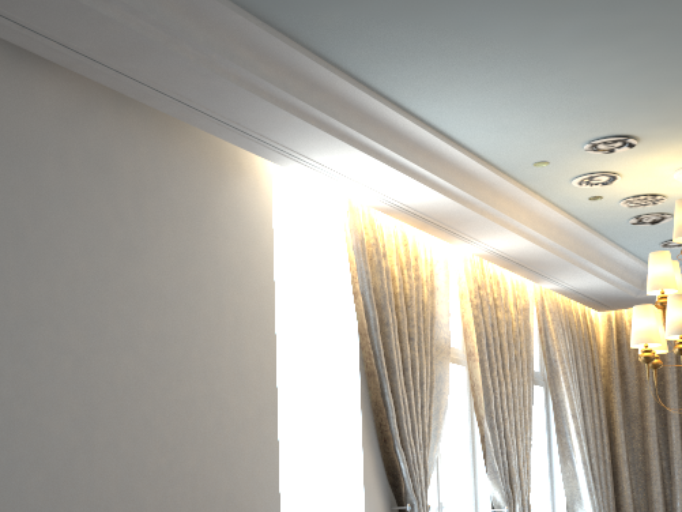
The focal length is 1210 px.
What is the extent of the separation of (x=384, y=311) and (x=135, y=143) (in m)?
3.43

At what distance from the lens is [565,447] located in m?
14.8

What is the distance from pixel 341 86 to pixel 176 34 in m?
1.66

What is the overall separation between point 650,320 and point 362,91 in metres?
3.64

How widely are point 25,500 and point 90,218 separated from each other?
1.90 meters

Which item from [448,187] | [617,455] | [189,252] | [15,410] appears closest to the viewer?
[15,410]

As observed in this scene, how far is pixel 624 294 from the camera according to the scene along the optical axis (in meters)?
15.2

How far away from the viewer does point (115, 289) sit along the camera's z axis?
782cm

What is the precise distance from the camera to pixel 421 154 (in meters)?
9.88

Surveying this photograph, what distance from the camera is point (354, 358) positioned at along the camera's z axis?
1067 centimetres

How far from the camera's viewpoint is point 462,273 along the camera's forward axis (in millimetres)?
12672

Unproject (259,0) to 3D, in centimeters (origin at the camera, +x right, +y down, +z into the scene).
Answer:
(-49, -149, 724)

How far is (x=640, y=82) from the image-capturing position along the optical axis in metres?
8.85

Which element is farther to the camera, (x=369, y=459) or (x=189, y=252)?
(x=369, y=459)

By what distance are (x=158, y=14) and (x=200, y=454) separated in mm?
3106

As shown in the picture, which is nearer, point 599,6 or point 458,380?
point 599,6

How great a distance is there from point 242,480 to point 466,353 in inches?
176

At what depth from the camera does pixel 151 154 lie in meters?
8.39

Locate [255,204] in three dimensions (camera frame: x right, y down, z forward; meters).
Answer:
(-0.67, -0.40, 9.50)

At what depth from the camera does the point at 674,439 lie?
50.7ft

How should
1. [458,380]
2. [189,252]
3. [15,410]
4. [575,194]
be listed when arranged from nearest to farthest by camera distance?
[15,410] → [189,252] → [575,194] → [458,380]

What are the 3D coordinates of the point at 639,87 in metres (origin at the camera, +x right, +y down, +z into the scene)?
(2.12, -1.19, 8.96)

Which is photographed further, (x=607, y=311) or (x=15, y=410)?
(x=607, y=311)
